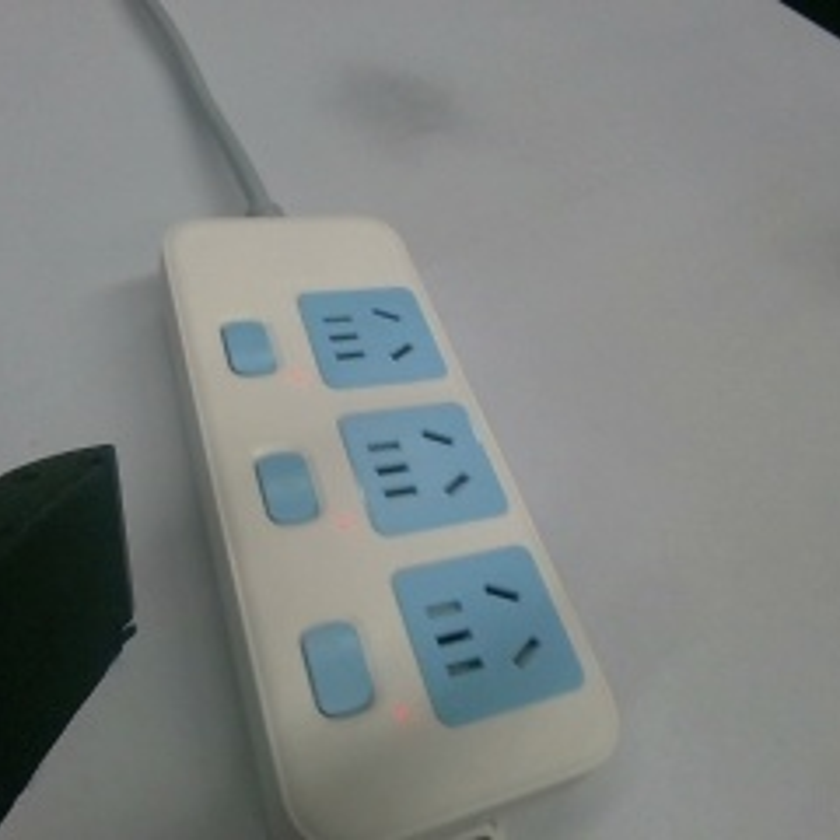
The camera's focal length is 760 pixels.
Input: Is the measured width of the small blue switch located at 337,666 above 0.024 m? (Y/N)
Output: N
Input: In the camera's frame, what displacement brings the power strip located at 425,687 to where the small blue switch located at 337,666 is? Give left/right, up/down and forward/back. (in m)
Output: left 0.017 m / up 0.005 m / back 0.002 m
